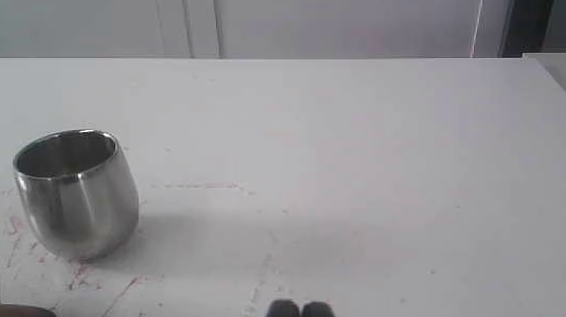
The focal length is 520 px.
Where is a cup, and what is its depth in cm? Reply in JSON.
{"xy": [77, 190], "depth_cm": 34.6}
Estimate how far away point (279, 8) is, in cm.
111.3
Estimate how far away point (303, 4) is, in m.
1.11
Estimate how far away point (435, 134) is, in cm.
55.6
